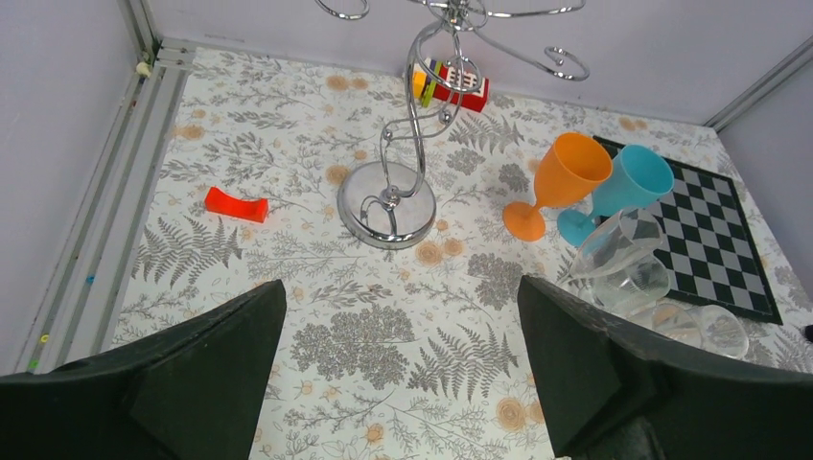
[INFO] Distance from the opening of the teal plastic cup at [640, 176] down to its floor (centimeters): 15.9 centimetres
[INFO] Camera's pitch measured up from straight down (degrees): 33°
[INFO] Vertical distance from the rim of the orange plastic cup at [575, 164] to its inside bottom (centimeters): 16.4 centimetres
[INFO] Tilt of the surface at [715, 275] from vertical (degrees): 89°
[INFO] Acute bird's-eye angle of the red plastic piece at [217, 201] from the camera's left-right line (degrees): 6°
